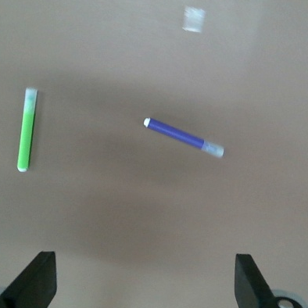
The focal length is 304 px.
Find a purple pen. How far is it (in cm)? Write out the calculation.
Location: (183, 136)
Endpoints: (144, 119), (224, 154)
Size in pixels = √((224 - 144)² + (154 - 119)²) = 87 px
Real size ≈ 13.7 cm
Distance = focal length × real size / size in pixels = 304 × 13.7 / 87 = 47.9 cm
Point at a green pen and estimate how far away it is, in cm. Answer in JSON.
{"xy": [27, 130], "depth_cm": 46.2}
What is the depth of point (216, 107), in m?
0.460
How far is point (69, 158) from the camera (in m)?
0.480
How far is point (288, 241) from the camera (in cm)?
54.1
